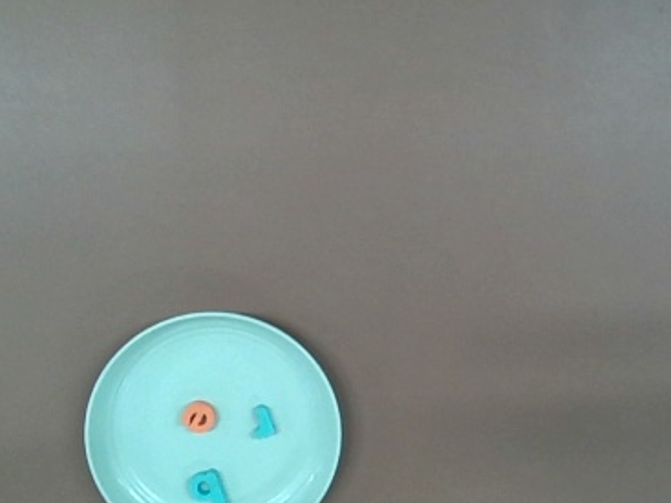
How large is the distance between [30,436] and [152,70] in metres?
0.308

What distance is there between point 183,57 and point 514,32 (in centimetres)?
25.5

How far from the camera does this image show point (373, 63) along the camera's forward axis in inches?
21.61

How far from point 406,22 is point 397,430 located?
0.324 metres

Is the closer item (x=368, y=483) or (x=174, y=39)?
(x=174, y=39)

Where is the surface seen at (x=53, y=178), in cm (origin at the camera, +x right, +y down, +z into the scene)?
(-21.7, -5.6, 55.2)

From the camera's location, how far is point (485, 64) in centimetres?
55.1

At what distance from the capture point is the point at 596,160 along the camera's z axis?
0.560m

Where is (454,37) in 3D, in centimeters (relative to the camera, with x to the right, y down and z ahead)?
(9.2, -16.4, 54.8)

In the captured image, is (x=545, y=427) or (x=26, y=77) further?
(x=545, y=427)

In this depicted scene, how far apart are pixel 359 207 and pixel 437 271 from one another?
0.266 ft

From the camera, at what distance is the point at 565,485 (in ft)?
1.921

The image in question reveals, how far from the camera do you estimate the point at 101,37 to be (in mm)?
542

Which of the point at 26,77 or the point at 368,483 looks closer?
the point at 26,77

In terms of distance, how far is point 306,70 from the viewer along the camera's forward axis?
0.548 metres

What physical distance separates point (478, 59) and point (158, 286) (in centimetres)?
30.6

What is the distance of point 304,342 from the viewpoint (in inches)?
22.41

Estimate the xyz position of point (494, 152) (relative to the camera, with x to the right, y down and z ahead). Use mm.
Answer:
(125, -78, 558)

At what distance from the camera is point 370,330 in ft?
1.867

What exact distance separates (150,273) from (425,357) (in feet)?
0.752

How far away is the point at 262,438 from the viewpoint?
0.568m
